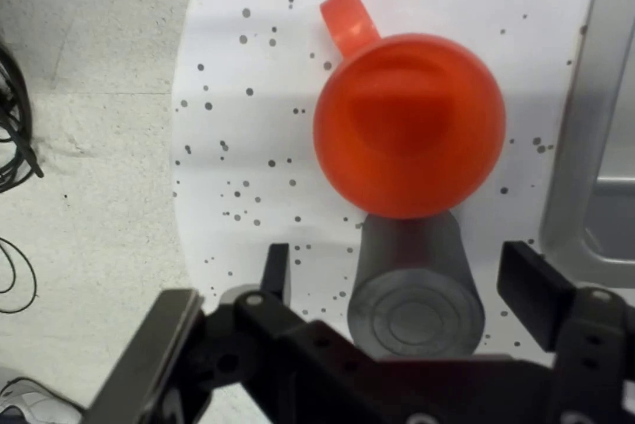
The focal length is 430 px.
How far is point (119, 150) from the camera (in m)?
0.844
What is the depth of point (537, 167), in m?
0.171
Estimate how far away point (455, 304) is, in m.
0.126
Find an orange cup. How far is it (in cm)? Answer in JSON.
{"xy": [410, 127], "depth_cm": 16.2}
